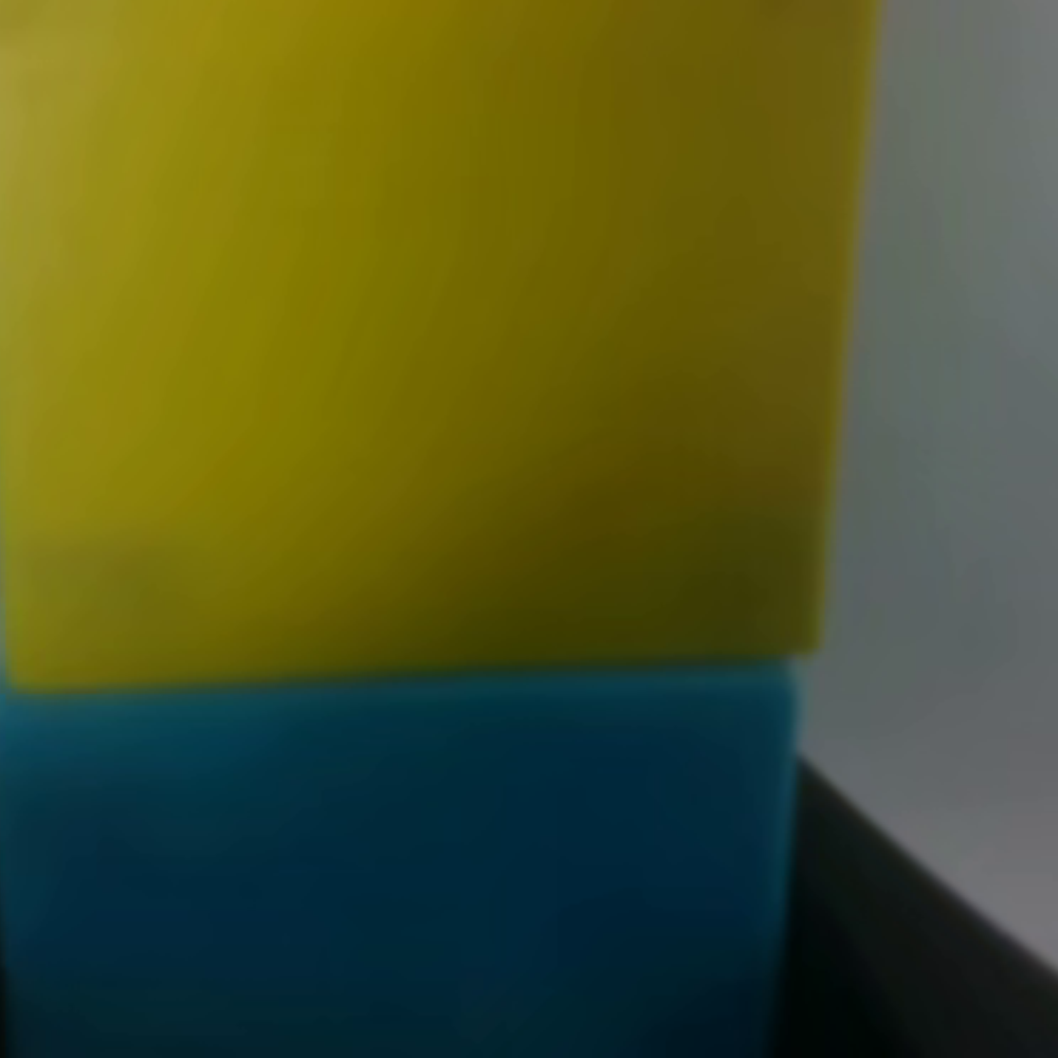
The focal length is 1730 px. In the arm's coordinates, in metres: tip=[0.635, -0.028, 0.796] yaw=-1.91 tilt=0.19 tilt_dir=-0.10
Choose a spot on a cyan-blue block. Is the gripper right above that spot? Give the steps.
Cyan-blue block: pixel (393, 860)
Where the gripper would land: (320, 808)
Gap right in the picture ~ 0.004 m
Gap up in the picture ~ 0.008 m (measured in the arm's xy plane; from this camera angle, the point appears below the landing spot)
Picture right, in the arm's axes = (cos(yaw), sin(yaw)) = (cos(-1.91), sin(-1.91)) = (-0.333, -0.943)
Picture up, in the arm's axes = (-sin(yaw), cos(yaw)) = (0.943, -0.333)
Move = gap right * picture right + gap up * picture up = 0.004 * (-0.333, -0.943) + 0.008 * (0.943, -0.333) = (0.006, -0.006) m
New position = tip + move = (0.635, -0.028) + (0.006, -0.006) = (0.641, -0.034) m
Distance to move = sqrt(0.006**2 + (-0.006)**2) = 0.008 m
Lined up (within 0.02 m)? 0.008 < 0.02, so yes
